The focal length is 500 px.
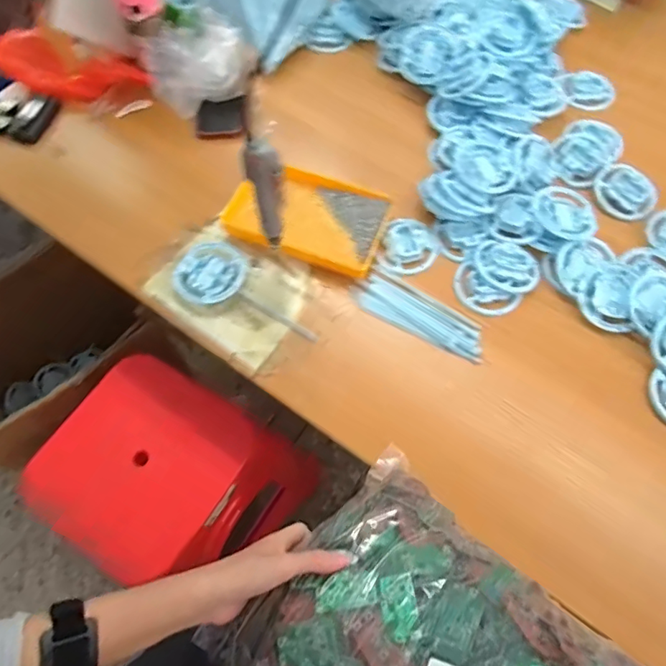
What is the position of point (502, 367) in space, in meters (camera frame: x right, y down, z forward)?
(0.265, 0.051, 0.773)

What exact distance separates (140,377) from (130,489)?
183 mm

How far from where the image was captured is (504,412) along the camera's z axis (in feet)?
2.503

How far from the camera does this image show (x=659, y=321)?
699 millimetres

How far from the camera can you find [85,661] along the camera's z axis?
1.243 feet

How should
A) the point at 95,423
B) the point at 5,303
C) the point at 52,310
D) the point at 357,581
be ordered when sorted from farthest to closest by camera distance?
the point at 52,310
the point at 5,303
the point at 95,423
the point at 357,581

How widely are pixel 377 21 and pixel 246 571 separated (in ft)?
3.360

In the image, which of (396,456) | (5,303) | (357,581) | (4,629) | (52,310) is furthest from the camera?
(52,310)

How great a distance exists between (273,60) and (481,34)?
392 mm

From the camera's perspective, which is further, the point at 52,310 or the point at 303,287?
the point at 52,310

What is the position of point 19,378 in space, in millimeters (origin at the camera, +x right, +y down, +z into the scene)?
(-785, 111, 1314)

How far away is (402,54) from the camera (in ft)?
2.942

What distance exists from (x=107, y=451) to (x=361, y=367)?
0.449m

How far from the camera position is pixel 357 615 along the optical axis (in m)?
0.424

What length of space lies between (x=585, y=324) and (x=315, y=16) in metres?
0.798

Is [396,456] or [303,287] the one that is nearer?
[396,456]

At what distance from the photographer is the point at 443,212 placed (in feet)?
2.603

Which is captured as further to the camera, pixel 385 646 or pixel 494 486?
pixel 494 486

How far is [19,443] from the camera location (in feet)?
3.274

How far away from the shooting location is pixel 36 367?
1.344m

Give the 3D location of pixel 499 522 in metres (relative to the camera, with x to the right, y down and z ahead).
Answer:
(0.241, 0.269, 0.723)

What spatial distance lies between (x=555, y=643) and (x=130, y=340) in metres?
0.900

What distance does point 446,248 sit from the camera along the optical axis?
2.619ft
